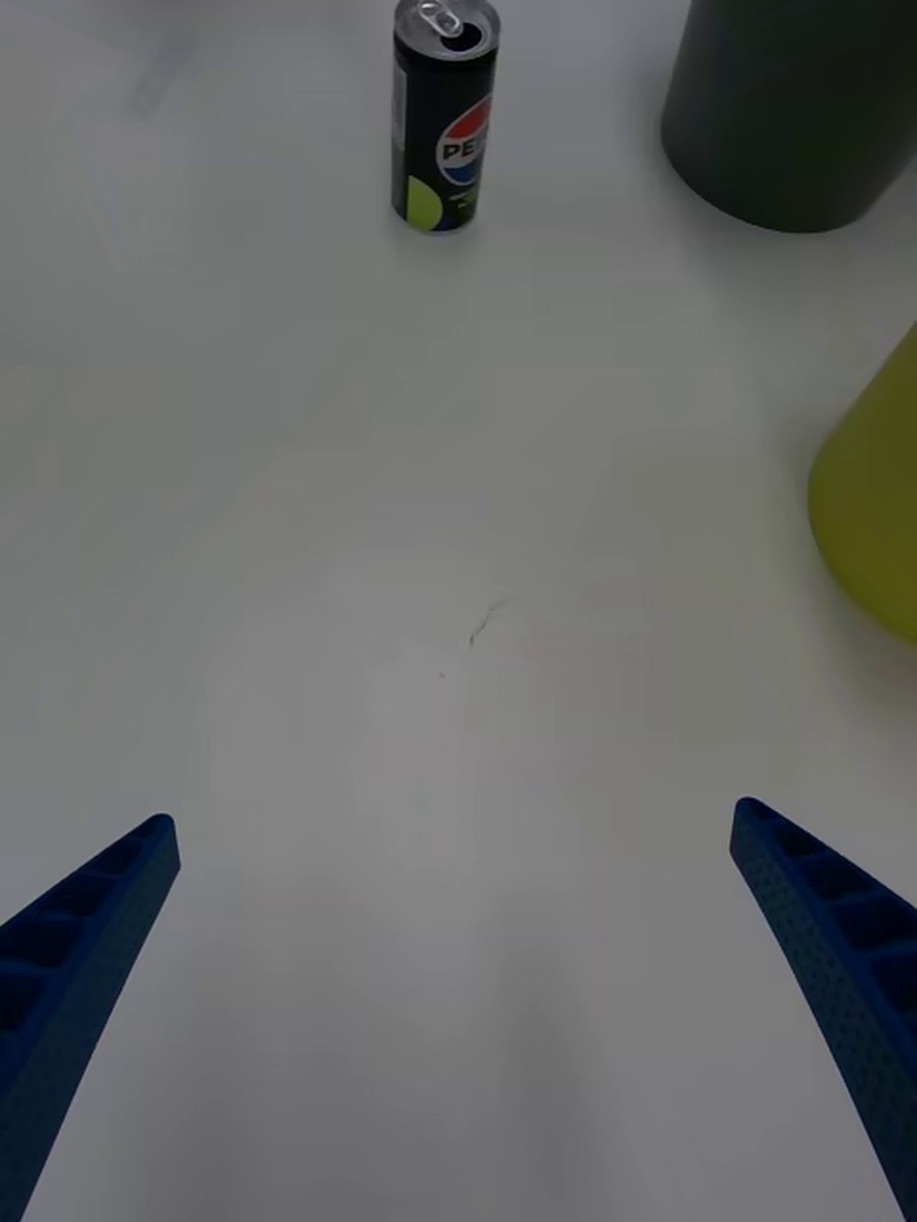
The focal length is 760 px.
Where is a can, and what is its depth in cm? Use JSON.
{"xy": [444, 65], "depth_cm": 34.8}
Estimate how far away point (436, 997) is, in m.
0.287
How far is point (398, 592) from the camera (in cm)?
34.9
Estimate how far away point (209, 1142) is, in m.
0.260
